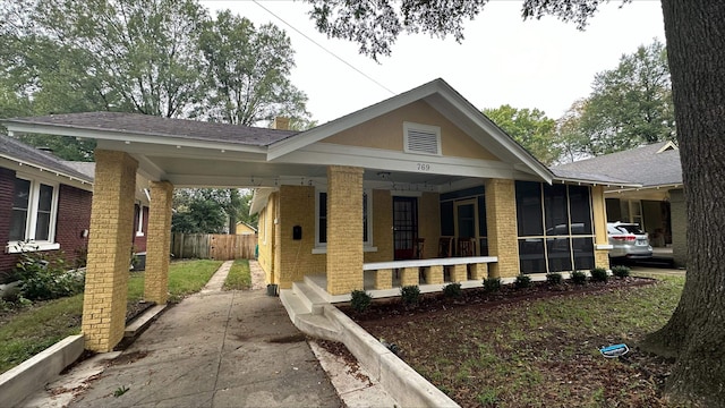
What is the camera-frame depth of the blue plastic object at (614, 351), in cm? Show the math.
Edge pixels: (600, 353), (629, 349)
True size across the line of sight ≈ 36.3 cm
Size in pixels = √((629 − 600)² + (353 − 349)²) = 29 px
Focal length ≈ 290 px
Distance = focal length × true size ÷ size in pixels = 290 × 36.3 ÷ 29 = 363.0 cm
